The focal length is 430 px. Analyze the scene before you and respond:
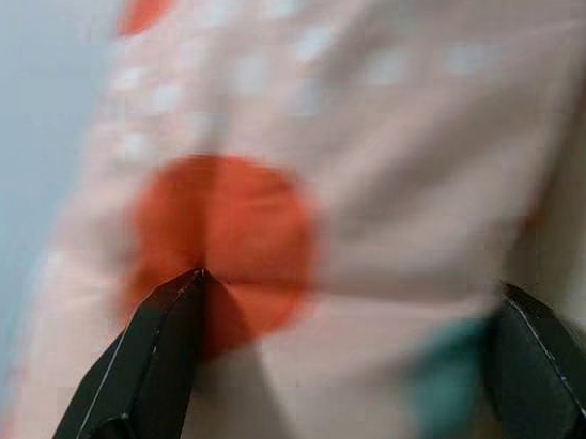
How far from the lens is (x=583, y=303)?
0.087m

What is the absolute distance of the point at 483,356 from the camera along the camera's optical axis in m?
0.086

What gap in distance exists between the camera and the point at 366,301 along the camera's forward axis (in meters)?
0.089

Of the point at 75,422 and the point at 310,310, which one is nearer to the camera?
the point at 75,422

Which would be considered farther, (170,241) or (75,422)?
(170,241)

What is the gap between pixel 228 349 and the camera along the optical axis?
9.8cm

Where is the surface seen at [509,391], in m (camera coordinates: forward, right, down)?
(0.082, 0.041, 0.033)

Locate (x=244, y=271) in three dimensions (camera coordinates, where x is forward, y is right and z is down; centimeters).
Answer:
(9.9, -1.1, 1.2)

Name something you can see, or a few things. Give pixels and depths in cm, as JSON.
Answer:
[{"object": "pillow", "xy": [360, 181], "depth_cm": 8.6}]

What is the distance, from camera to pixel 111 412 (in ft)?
0.214

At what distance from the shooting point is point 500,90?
0.081 metres

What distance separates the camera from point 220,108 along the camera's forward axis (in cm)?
11.1

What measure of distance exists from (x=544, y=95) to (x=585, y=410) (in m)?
0.055

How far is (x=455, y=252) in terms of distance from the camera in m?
0.085

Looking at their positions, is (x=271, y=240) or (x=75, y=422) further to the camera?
(x=271, y=240)

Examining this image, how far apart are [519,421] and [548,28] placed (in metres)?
0.074

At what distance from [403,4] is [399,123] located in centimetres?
2.3

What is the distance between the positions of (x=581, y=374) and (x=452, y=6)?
0.230 ft
